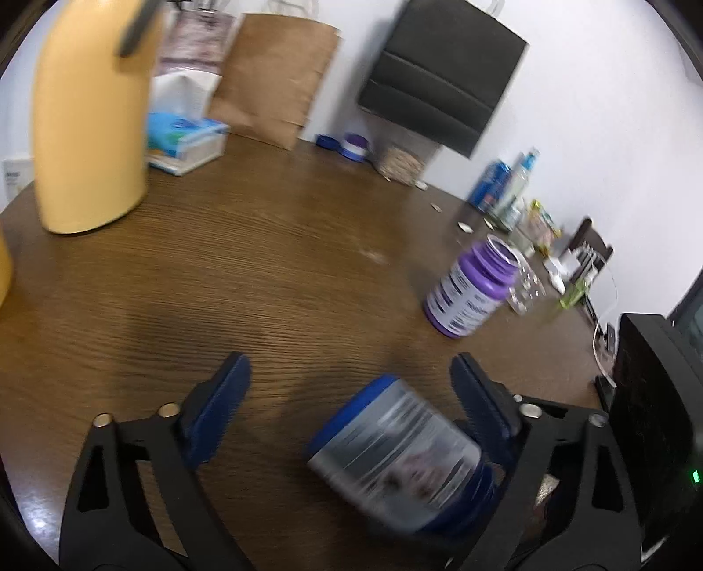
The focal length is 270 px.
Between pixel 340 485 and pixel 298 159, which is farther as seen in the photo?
pixel 298 159

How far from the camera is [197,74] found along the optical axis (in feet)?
0.693

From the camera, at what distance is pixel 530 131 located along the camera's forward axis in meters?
0.552

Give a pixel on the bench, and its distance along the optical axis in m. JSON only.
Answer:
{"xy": [264, 264], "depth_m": 0.230}

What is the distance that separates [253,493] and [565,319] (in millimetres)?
653

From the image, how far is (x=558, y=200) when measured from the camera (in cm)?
73.1

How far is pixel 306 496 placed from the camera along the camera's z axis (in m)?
0.115

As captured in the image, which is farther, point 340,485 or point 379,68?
point 379,68

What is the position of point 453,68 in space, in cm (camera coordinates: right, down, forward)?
(19.0, -38.8, 35.1)

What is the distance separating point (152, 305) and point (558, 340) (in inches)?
22.63

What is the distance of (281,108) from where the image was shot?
0.405 m

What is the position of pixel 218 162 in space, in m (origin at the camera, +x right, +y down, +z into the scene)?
(-0.186, -0.169, 0.325)

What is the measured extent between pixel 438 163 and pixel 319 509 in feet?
2.352

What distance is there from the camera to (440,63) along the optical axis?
0.348 metres

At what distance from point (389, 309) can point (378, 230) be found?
0.462 feet

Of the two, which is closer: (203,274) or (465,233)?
(203,274)

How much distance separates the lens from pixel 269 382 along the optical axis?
0.522 ft

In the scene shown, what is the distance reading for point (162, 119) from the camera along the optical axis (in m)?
0.238
